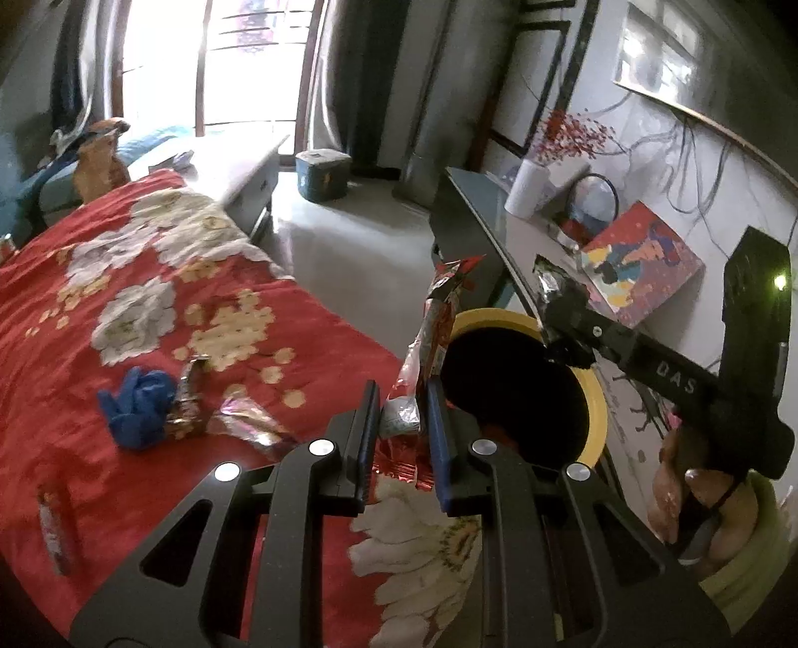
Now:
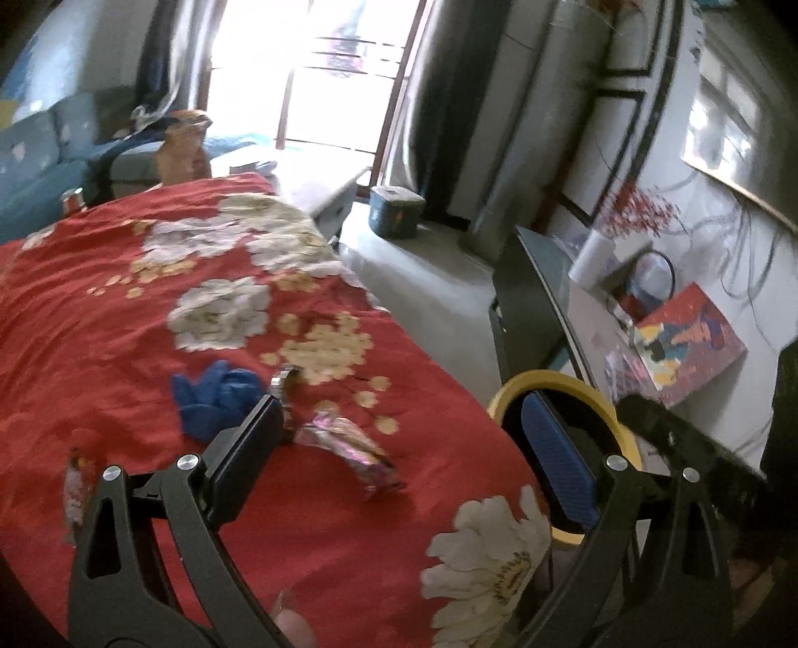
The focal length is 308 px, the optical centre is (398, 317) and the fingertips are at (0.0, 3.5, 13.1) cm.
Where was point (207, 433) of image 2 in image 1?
[136, 440]
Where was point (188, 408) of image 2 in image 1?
[113, 421]
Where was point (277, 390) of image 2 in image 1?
[185, 384]
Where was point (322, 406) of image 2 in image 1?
[230, 391]
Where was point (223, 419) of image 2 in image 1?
[143, 424]
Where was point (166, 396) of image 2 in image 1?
[99, 413]
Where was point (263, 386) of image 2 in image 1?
[173, 383]
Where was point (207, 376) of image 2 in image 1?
[125, 385]
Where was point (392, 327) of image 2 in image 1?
[296, 294]
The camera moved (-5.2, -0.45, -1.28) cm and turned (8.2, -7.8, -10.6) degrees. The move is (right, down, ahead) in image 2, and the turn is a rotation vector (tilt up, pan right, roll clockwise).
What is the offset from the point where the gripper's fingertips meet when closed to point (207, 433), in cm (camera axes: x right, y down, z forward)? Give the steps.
Match in image 1: (136, 440)
Lens distortion: too large to triangulate
Estimated depth: about 17.0 cm
Right of the camera: about -13.1 cm
Down from the camera: about 8.0 cm
Offset = (right, down, depth) - fingertips = (-13.1, 8.0, 17.0) - (0.0, 3.5, 13.1) = (-13.1, 4.5, 3.9) cm
Between the fingers? no
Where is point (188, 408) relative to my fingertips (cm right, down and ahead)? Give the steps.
Match in image 1: (113, 421)
Lens distortion: too large to triangulate
Estimated depth: about 16.7 cm
Right of the camera: about -14.4 cm
Down from the camera: about 6.2 cm
Offset = (right, down, depth) - fingertips = (-14.4, 6.2, 16.7) - (0.0, 3.5, 13.1) = (-14.4, 2.7, 3.6) cm
Between the fingers? no
